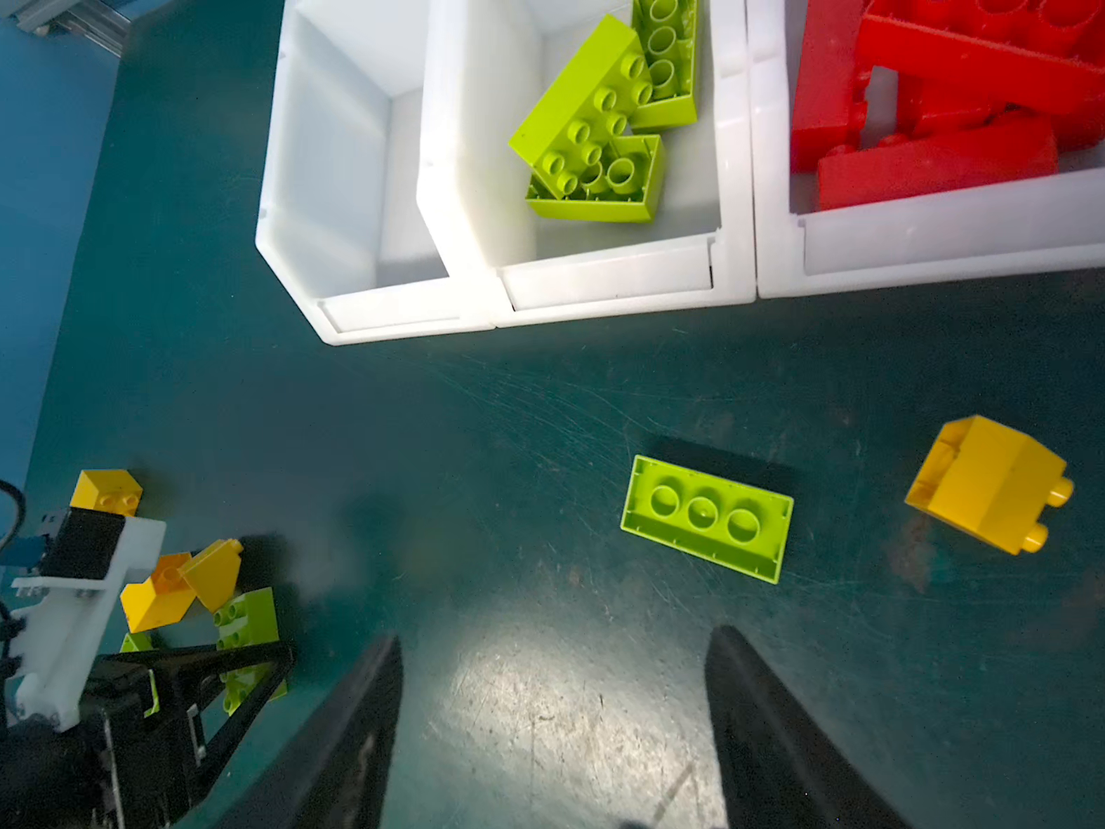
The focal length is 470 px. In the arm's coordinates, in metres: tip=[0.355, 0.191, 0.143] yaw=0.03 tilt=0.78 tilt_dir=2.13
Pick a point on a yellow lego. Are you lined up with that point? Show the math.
Yellow lego: pixel (989, 478)
Where the gripper would land if lowered straight down: (675, 583)
Gap right in the picture: about 0.101 m
Gap up in the picture: about 0.040 m
Picture right, in the arm's axes = (cos(yaw), sin(yaw)) = (cos(0.03), sin(0.03)) = (1.000, 0.030)
Picture up, in the arm's axes = (-sin(yaw), cos(yaw)) = (-0.030, 1.000)
Move = gap right * picture right + gap up * picture up = 0.101 * (1.000, 0.030) + 0.040 * (-0.030, 1.000) = (0.100, 0.043) m
Target = tip + move = (0.355, 0.191) + (0.100, 0.043) = (0.455, 0.234) m
Length of the move = sqrt(0.100^2 + 0.043^2) = 0.109 m
Lined up (within 0.02 m)? 0.109 >= 0.02, so no
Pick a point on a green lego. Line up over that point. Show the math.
Green lego: pixel (717, 519)
Where the gripper would land if lowered straight down: (675, 583)
Gap right in the picture: about 0.020 m
Gap up in the picture: about 0.026 m
Picture right, in the arm's axes = (cos(yaw), sin(yaw)) = (cos(0.03), sin(0.03)) = (1.000, 0.030)
Picture up, in the arm's axes = (-sin(yaw), cos(yaw)) = (-0.030, 1.000)
Move = gap right * picture right + gap up * picture up = 0.020 * (1.000, 0.030) + 0.026 * (-0.030, 1.000) = (0.019, 0.027) m
Target = tip + move = (0.355, 0.191) + (0.019, 0.027) = (0.374, 0.218) m
Length of the move = sqrt(0.019^2 + 0.027^2) = 0.033 m
Already lined up (within 0.02 m)? 0.033 >= 0.02, so no
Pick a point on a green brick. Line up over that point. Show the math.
Green brick: pixel (670, 109)
Where the gripper would land if lowered straight down: (675, 583)
Gap right in the picture: about 0.012 m
Gap up in the picture: about 0.201 m
Picture right, in the arm's axes = (cos(yaw), sin(yaw)) = (cos(0.03), sin(0.03)) = (1.000, 0.030)
Picture up, in the arm's axes = (-sin(yaw), cos(yaw)) = (-0.030, 1.000)
Move = gap right * picture right + gap up * picture up = 0.012 * (1.000, 0.030) + 0.201 * (-0.030, 1.000) = (0.006, 0.201) m
Target = tip + move = (0.355, 0.191) + (0.006, 0.201) = (0.361, 0.392) m
Length of the move = sqrt(0.006^2 + 0.201^2) = 0.201 m
Already lined up (within 0.02 m)? 0.201 >= 0.02, so no
